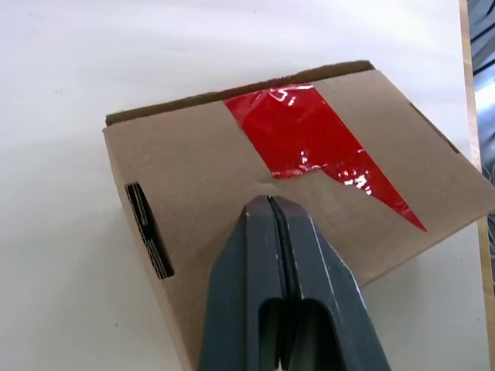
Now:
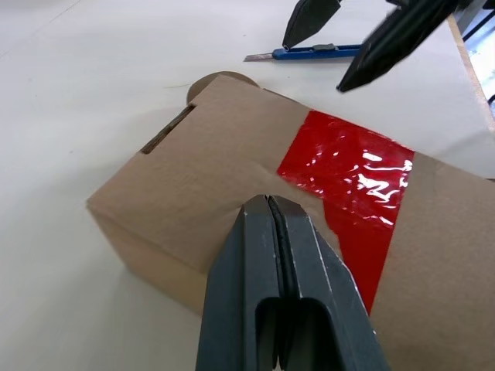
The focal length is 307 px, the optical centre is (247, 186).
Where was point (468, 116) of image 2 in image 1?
[460, 118]
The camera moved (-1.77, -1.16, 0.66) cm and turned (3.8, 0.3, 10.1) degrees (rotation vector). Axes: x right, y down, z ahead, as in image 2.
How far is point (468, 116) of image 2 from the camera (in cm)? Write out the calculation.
Match in image 1: (460, 118)
Lens distortion: small
Without the rotation = (460, 118) rotated by (-3.8, -0.3, -10.1) degrees = (441, 104)
Disparity in x = 441 - 468 = -27 px
Pixels from centre = 441 - 247 = 194 px
Depth = (focal length · move right - pixels from centre · move ahead) / disparity = (307 · (-1.77) - 194 · 0.66) / (-27) = (-543.39 - 128.04) / (-27) = -671.43 / (-27) = 24.9 cm
